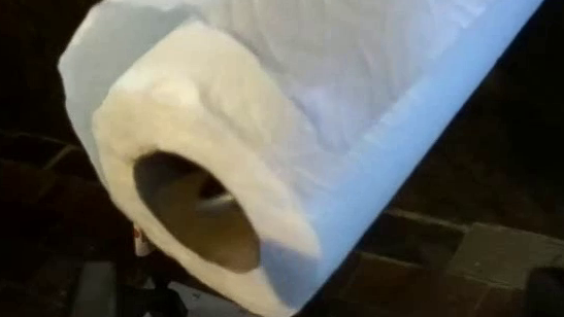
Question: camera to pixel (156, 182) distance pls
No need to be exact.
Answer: Approximately 217 millimeters

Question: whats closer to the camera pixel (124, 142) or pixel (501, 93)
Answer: Pixel (124, 142)

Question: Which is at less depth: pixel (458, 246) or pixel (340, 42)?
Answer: Pixel (340, 42)

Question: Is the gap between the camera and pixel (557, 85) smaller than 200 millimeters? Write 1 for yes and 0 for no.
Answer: 0

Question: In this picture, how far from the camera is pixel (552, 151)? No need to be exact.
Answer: Approximately 528 millimeters

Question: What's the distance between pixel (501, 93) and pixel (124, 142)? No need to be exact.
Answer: Approximately 361 millimeters

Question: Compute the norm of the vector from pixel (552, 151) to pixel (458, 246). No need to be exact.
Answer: Approximately 113 millimeters

